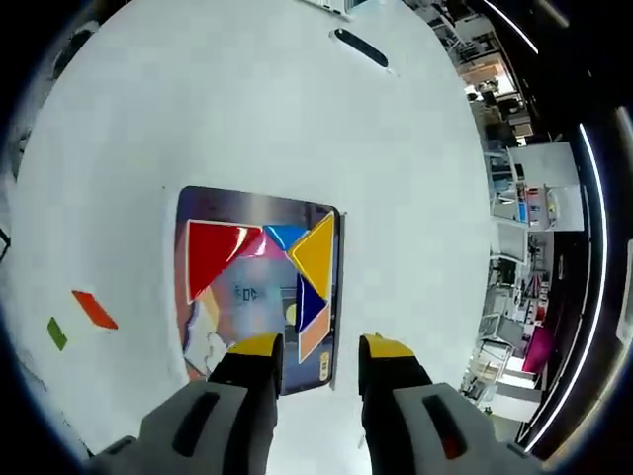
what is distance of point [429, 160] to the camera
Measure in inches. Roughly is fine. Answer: 13 in
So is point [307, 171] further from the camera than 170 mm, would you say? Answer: Yes
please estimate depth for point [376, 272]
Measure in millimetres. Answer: 259 mm
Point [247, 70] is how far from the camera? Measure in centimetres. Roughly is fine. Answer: 17 cm
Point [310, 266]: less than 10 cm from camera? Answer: No
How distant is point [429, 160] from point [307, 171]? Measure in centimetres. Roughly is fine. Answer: 26 cm
